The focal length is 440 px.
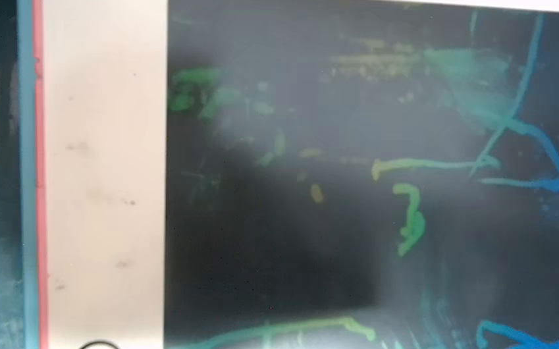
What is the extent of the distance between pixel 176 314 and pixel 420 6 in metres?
0.09

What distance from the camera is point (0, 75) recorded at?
0.10 metres

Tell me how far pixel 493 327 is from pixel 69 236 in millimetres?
112

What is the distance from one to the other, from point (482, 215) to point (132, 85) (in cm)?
9.3

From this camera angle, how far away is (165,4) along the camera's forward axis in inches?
3.74

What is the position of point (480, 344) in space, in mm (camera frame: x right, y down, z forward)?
(53, 42, 126)

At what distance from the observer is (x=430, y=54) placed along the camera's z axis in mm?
109

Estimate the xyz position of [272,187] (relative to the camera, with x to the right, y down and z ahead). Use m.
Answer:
(-0.002, 0.003, 0.107)

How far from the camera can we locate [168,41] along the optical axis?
0.10 m

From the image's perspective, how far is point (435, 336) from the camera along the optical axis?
12.3cm

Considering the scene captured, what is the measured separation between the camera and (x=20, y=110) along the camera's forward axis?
9.2 centimetres

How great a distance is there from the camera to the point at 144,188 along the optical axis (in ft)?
0.33

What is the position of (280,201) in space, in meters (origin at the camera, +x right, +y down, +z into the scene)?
(-0.001, 0.006, 0.108)

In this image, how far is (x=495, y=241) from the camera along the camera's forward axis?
0.12 m

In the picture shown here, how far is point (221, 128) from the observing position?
0.10 meters

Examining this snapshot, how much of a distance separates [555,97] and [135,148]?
10.5cm

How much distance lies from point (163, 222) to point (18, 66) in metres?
0.05

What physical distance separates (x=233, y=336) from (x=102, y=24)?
0.07 m
